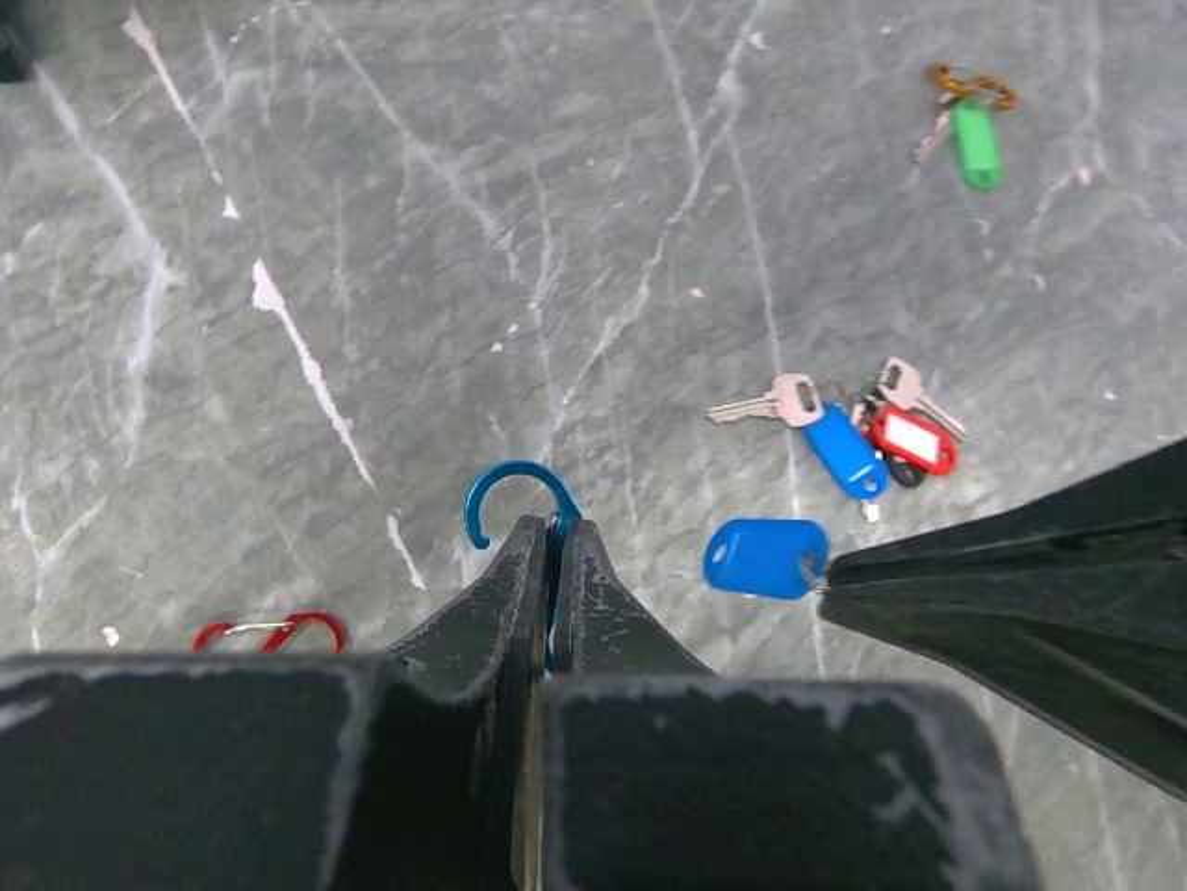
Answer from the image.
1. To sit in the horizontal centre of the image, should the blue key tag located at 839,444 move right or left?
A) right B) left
B
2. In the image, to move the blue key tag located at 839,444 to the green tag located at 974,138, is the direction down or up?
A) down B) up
B
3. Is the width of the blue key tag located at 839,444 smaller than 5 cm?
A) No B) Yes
B
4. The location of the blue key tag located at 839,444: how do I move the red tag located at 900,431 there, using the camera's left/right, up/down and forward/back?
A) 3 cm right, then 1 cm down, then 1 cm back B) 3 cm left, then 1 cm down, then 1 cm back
B
